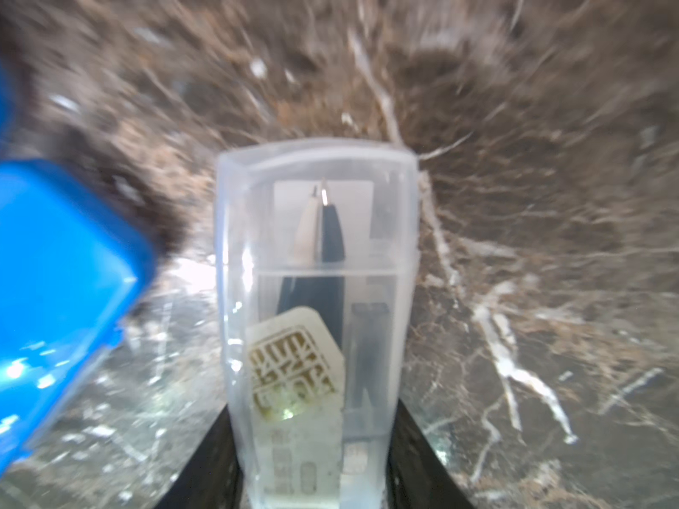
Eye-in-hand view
Tell me the distance between the camera and the spot at pixel (178,295).
A) 10.3 cm
B) 4.9 cm
=> A
The spot at pixel (458,467) closer than the spot at pixel (639,22)?
A) No
B) Yes
=> A
Guess how far the spot at pixel (78,99) is from the lens.
A) 7.9 cm
B) 5.3 cm
=> A
Give an estimate of the distance between the spot at pixel (178,295) and the spot at pixel (177,223).
A) 1.6 cm
B) 4.4 cm
C) 2.7 cm
=> C
Is the spot at pixel (167,330) or the spot at pixel (242,485) the nearer one?
A) the spot at pixel (167,330)
B) the spot at pixel (242,485)
=> B
Give the depth of the spot at pixel (177,223) relative to the camera.
A) 6.5 cm
B) 9.3 cm
C) 13.4 cm
D) 19.2 cm
=> B
